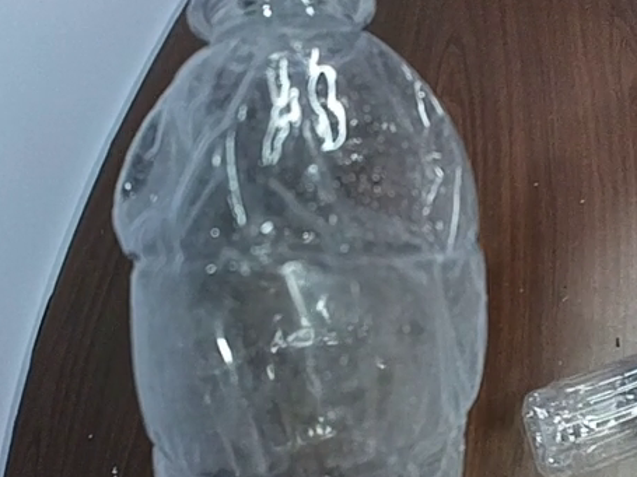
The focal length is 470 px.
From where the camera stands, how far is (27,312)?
48.6 cm

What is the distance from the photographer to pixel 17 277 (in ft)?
1.554

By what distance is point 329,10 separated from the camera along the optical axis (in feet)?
0.205

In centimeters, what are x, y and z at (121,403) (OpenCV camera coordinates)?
(-18.8, 15.5, 40.2)

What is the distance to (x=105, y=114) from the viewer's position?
58.8 centimetres

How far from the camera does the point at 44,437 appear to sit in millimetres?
415

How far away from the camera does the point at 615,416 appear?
225mm

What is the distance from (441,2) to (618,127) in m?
0.256

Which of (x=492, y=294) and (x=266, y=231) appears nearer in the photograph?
(x=266, y=231)

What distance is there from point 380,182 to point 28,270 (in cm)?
55.9

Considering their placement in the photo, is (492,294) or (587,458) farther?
(492,294)

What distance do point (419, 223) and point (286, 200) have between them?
0.017 metres

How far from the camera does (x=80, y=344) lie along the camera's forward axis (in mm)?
449

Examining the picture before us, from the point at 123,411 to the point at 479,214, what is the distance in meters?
0.365

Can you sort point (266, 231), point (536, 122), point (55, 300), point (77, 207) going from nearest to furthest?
point (266, 231)
point (536, 122)
point (55, 300)
point (77, 207)

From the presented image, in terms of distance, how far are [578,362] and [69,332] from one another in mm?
493

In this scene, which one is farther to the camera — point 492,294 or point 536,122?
point 536,122

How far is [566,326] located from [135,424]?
0.376m

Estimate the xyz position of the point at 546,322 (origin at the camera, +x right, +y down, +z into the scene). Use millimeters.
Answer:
(169, 60, 317)

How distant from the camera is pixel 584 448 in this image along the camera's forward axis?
0.223 meters

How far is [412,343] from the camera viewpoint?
5.5 cm

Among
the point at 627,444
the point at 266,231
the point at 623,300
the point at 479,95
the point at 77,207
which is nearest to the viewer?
the point at 266,231

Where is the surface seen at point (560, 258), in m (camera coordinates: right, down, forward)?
(0.188, 0.013, 0.333)
